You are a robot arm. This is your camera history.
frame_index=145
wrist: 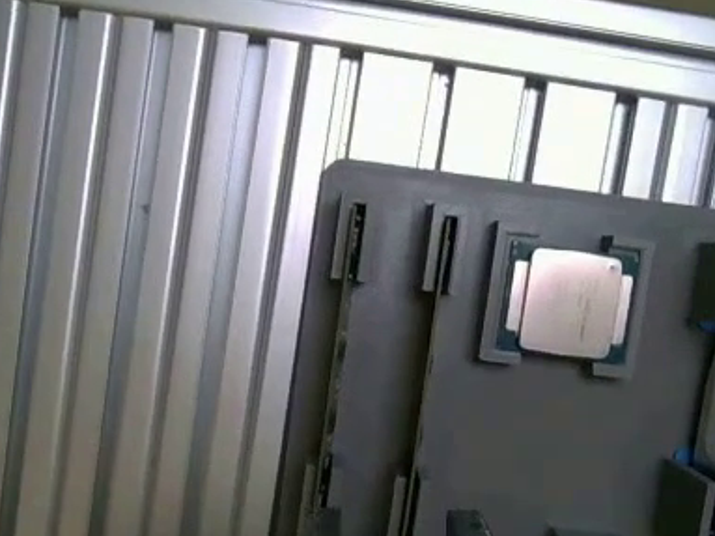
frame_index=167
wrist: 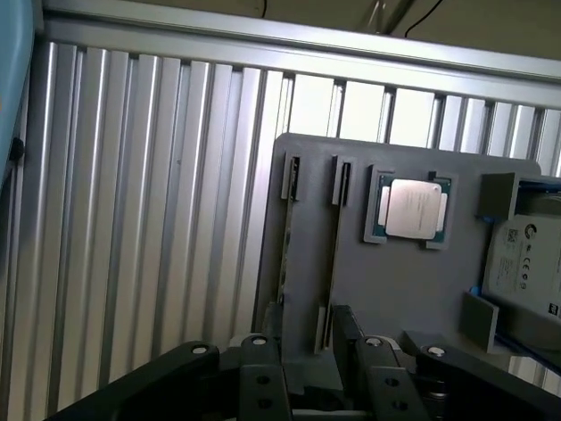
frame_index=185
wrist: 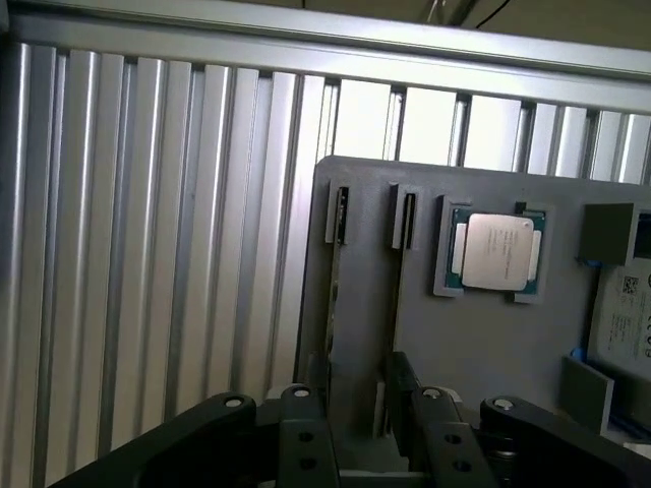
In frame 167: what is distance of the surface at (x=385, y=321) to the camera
10.8 inches
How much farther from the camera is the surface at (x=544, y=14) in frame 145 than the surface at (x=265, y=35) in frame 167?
2.1 inches
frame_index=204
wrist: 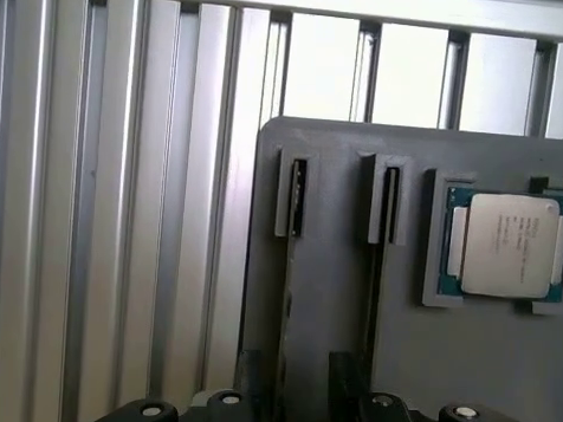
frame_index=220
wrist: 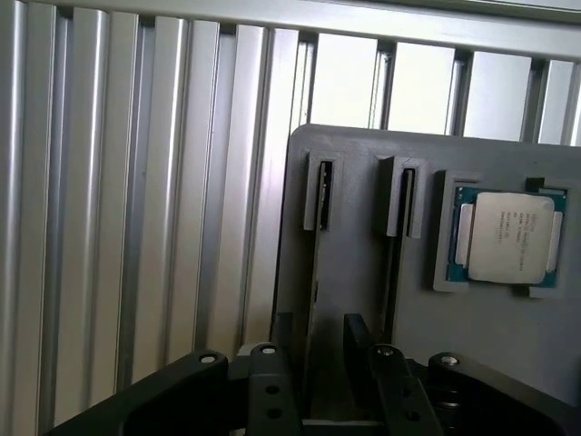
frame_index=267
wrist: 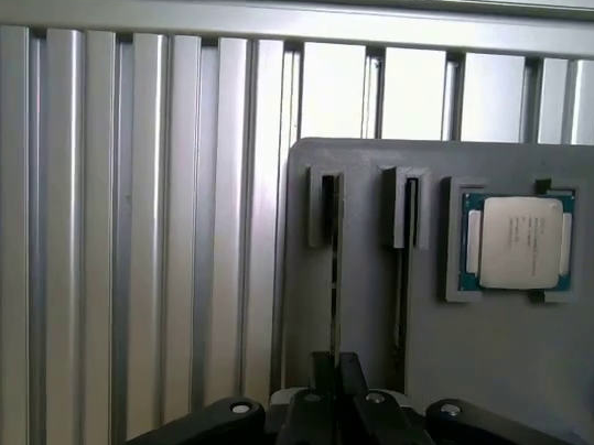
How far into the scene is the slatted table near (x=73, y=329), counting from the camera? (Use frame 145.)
12.5 inches
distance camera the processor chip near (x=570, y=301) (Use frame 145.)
11.8 inches
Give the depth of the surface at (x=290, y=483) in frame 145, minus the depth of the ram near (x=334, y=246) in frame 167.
1.9 inches
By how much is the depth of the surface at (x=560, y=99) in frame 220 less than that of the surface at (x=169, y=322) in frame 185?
2.5 inches
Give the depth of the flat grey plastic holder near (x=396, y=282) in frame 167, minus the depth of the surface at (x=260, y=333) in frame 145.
-1.8 inches
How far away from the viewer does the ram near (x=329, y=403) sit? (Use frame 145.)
11.8 inches
